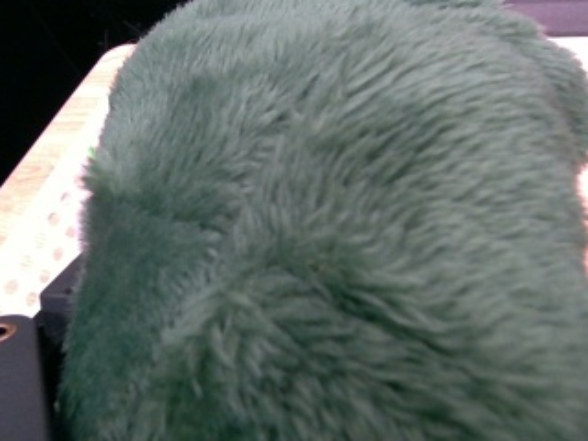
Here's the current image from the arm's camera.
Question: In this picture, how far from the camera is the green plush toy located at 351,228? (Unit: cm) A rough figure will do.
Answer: 6 centimetres

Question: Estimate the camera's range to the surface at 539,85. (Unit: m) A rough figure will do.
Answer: 0.06 metres

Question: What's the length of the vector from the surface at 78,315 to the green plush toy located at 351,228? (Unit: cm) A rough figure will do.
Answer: 5 centimetres

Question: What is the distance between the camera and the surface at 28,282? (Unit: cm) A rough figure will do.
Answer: 29 centimetres

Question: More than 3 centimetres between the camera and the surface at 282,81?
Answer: yes

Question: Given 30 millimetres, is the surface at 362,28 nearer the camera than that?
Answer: no

